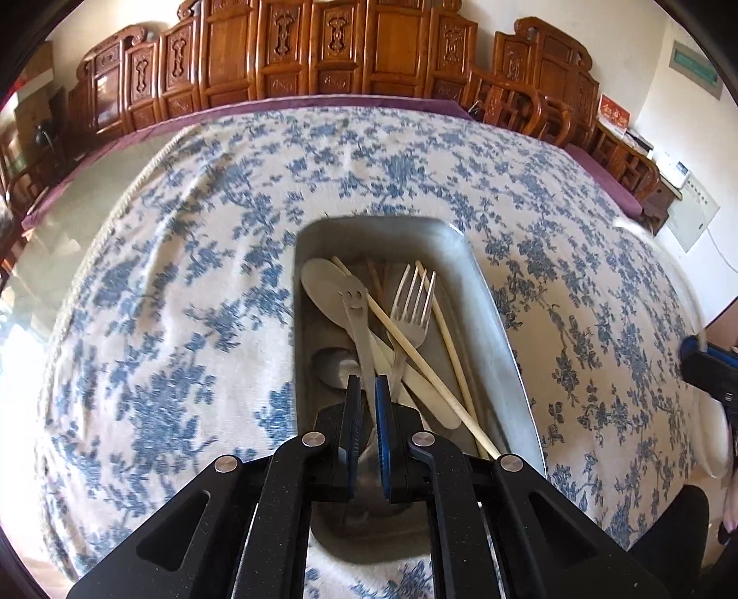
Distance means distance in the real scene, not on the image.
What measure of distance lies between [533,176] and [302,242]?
45.5 cm

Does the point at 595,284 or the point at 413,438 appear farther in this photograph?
the point at 595,284

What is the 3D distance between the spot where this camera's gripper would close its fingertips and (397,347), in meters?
0.060

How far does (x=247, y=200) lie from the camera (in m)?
0.283

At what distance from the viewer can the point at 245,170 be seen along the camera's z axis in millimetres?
321

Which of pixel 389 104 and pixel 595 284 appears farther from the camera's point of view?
pixel 389 104

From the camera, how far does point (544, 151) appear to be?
51.3 centimetres

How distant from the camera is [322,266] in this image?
0.210 metres

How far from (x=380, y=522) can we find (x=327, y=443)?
0.108m

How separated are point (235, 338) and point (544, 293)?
28.7cm

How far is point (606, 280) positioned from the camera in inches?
10.98

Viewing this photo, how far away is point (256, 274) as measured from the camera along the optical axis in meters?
0.229

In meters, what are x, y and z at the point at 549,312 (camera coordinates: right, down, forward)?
(0.176, -0.001, 0.236)

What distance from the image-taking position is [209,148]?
365 mm

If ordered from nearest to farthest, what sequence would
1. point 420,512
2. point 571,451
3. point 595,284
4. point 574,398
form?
1. point 420,512
2. point 571,451
3. point 574,398
4. point 595,284

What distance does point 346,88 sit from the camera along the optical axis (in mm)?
902

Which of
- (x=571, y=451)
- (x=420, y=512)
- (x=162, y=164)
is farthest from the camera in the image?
(x=162, y=164)

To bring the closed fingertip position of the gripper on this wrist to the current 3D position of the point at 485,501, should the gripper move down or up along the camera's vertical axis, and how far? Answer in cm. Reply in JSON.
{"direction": "down", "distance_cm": 2.1}

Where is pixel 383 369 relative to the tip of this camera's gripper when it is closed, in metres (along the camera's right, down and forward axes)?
(0.010, 0.001, 0.047)

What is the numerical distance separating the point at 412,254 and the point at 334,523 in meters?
0.209

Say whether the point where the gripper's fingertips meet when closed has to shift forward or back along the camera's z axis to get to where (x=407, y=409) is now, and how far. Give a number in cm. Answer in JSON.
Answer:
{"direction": "back", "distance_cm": 3.2}

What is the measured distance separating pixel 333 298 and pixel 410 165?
0.259m

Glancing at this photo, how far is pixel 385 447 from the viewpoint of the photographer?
79 millimetres

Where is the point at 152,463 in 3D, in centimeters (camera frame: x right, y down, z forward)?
(-15.1, 10.5, 13.4)

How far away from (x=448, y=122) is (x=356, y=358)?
0.568m

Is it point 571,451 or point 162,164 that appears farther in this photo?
point 162,164

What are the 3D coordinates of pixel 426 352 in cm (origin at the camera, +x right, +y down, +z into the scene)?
(4.2, 2.9, 20.3)
